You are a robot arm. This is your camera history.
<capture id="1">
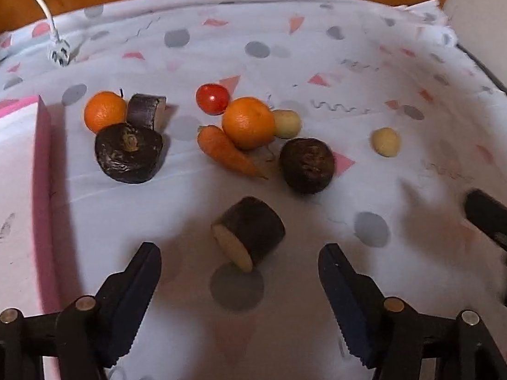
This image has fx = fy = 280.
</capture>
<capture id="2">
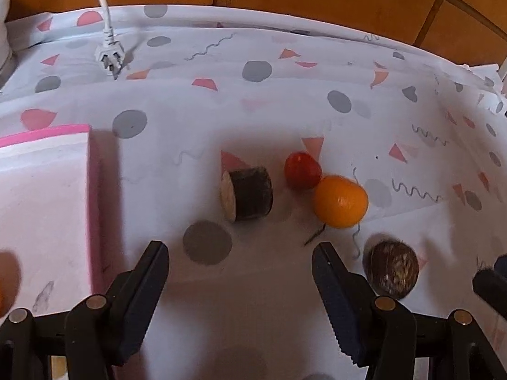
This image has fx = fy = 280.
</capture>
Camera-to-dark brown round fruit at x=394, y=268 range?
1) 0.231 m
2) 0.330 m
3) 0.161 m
3)
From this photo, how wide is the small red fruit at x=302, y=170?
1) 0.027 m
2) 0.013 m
1)
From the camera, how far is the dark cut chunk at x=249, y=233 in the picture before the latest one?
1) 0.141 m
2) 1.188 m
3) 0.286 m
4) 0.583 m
1)
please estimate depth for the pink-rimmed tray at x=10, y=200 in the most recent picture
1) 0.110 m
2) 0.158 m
2)
